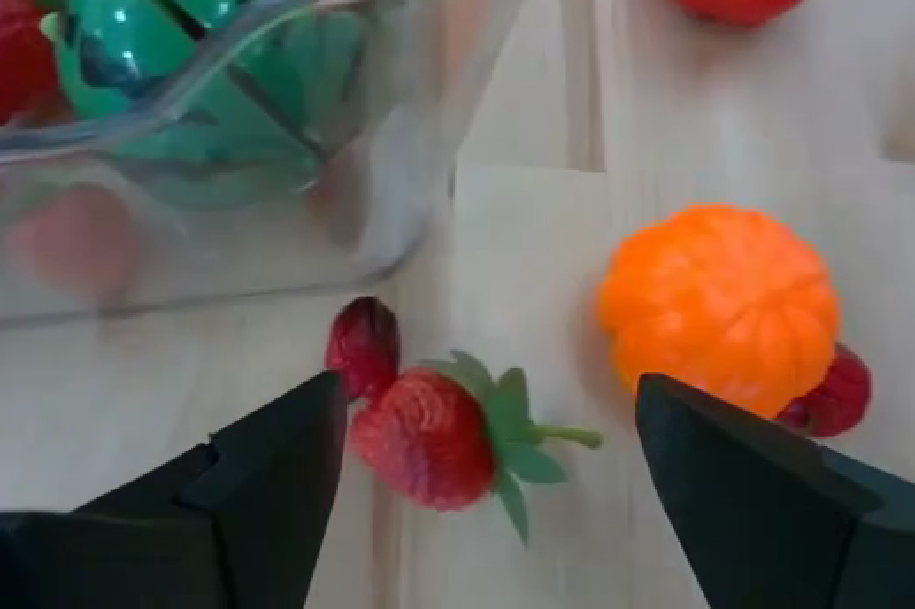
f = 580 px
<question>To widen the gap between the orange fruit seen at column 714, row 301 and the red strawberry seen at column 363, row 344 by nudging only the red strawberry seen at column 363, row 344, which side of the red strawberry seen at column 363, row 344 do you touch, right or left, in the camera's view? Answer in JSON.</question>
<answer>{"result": "right"}</answer>
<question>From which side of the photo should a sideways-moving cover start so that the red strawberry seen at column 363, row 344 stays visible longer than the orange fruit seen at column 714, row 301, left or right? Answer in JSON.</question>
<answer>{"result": "right"}</answer>
